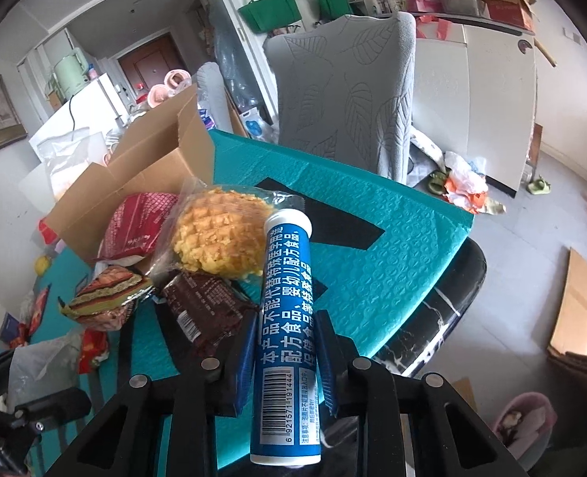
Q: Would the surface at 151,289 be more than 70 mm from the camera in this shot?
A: Yes
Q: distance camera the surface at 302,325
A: 10.4 cm
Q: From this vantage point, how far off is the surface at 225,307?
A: 14.9 cm
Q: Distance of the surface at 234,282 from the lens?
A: 19.1 cm
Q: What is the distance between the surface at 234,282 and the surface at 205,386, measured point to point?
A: 13.0 cm
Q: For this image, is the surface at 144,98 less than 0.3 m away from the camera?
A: No
